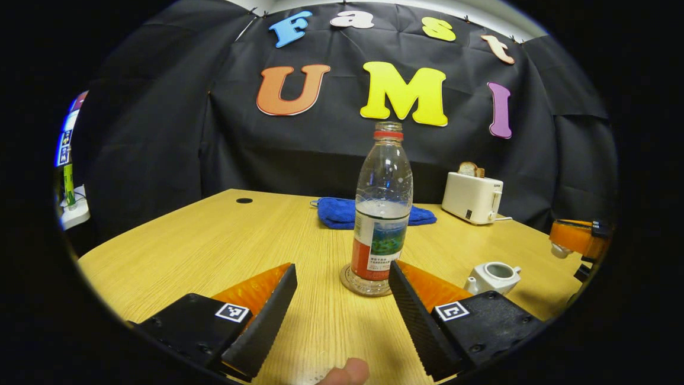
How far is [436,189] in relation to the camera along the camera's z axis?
657 mm

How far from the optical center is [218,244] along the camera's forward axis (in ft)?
0.864

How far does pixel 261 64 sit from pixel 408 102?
647mm

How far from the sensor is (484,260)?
0.270 m

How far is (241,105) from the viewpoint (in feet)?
1.924

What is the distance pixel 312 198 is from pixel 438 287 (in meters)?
0.567

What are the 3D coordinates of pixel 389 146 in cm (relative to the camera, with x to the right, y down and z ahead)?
(4.7, -5.1, 17.5)

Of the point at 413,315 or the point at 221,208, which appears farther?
the point at 221,208

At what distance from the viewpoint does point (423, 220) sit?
468 millimetres

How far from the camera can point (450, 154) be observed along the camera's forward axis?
0.610 metres

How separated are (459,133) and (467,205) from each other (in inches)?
12.87

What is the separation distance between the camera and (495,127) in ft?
1.751

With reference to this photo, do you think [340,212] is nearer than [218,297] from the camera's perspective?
No

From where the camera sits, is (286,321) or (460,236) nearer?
(286,321)

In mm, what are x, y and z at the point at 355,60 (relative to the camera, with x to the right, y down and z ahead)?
(51, -596, 568)

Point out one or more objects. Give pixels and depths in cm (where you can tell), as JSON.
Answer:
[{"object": "table", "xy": [205, 250], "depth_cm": 23.5}, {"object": "coaster", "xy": [346, 281], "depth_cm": 22.5}, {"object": "water bottle", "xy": [382, 208]}]

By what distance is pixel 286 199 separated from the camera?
603 mm

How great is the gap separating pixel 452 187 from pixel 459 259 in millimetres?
375
